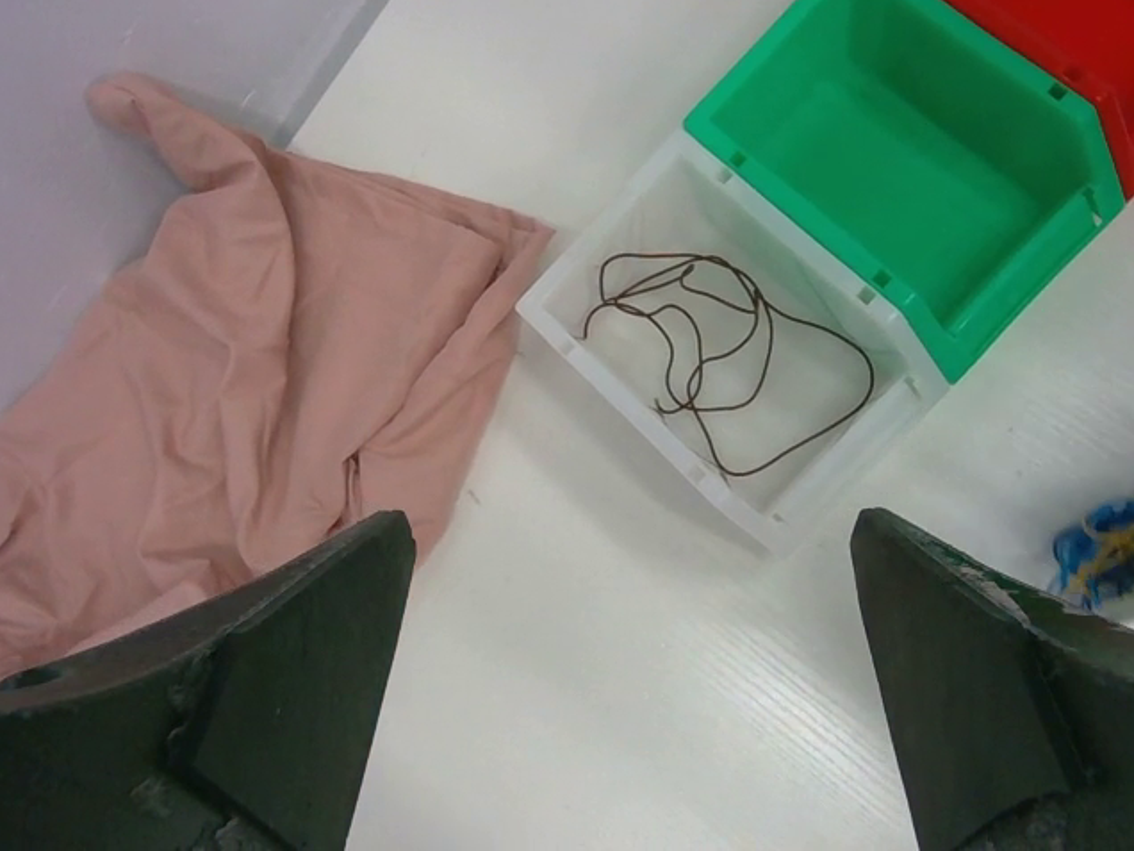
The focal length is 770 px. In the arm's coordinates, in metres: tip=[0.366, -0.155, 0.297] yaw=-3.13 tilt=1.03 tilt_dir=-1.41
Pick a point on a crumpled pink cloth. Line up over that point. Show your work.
Crumpled pink cloth: pixel (229, 352)
Going straight down, the gripper lands at: (750, 523)
Error right in the image: about -0.303 m
Error up in the image: about 0.103 m
Image right, in the arm's axes = (cos(yaw), sin(yaw)) = (cos(-3.13), sin(-3.13)) = (-1.000, -0.012)
Image up, in the arm's axes = (-sin(yaw), cos(yaw)) = (0.012, -1.000)
Move = error right * image right + error up * image up = -0.303 * (-1.000, -0.012) + 0.103 * (0.012, -1.000) = (0.304, -0.099) m
Goal = tip + move = (0.366, -0.155) + (0.304, -0.099) = (0.670, -0.254) m
Distance to move = sqrt(0.304^2 + (-0.099)^2) = 0.320 m
Lined up already (within 0.02 m)? 0.320 >= 0.02, so no
